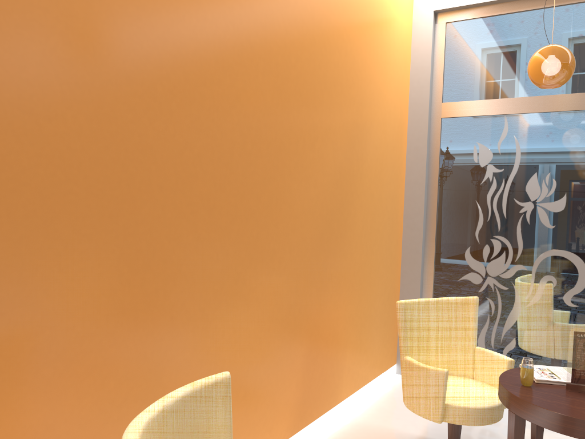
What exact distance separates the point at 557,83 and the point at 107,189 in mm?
3025

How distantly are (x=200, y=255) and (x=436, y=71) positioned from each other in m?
3.40

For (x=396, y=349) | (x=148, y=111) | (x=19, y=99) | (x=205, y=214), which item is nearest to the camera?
(x=19, y=99)

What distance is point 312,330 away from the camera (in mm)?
3461

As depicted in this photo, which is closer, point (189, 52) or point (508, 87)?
point (189, 52)

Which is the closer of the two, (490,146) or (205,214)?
(205,214)

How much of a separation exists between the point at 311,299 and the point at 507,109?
8.49ft

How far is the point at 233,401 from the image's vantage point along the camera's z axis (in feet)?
8.98

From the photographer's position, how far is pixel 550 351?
4.35 m

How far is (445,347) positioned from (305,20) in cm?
240

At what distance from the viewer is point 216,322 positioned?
2.59 metres

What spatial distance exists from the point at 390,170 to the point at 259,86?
6.89 feet

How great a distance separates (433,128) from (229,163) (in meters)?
2.86

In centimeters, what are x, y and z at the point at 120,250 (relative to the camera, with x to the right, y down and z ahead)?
(-69, 12, 204)

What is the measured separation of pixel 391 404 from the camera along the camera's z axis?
417cm

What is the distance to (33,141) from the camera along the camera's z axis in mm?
1711

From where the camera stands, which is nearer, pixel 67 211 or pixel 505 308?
pixel 67 211

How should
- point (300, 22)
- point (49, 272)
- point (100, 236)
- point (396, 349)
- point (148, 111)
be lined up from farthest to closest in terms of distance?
point (396, 349) → point (300, 22) → point (148, 111) → point (100, 236) → point (49, 272)

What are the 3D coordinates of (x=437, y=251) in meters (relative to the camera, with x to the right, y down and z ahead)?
(1.39, 0.31, 4.86)

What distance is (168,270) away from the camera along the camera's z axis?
2277mm

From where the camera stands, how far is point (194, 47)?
92.6 inches

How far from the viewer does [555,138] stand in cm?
433

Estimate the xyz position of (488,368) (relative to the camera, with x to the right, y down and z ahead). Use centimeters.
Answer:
(132, 100, 341)
